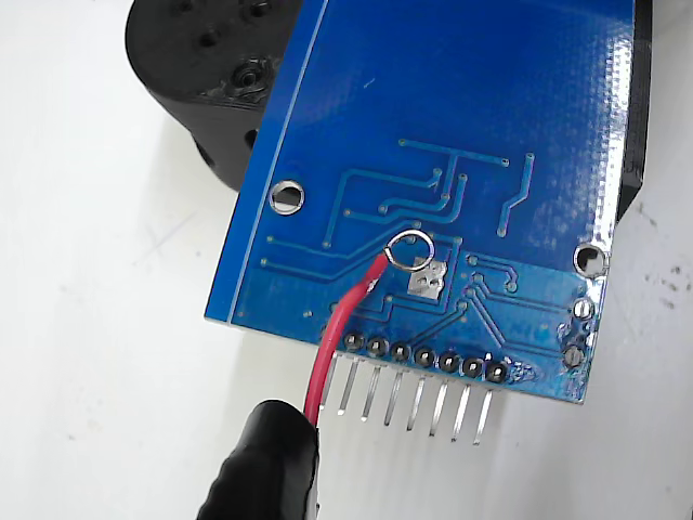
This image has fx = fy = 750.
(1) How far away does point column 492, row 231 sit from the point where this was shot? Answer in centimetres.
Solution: Maybe 16 centimetres.
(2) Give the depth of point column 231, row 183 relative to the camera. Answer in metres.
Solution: Approximately 0.25 metres.
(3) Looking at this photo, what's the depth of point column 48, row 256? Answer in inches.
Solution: Maybe 10 inches.
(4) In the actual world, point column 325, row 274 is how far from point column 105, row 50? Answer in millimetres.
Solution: Straight line: 183 millimetres.
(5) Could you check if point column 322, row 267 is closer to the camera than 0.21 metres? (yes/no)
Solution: Yes.
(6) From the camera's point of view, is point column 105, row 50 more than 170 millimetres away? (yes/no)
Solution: Yes.
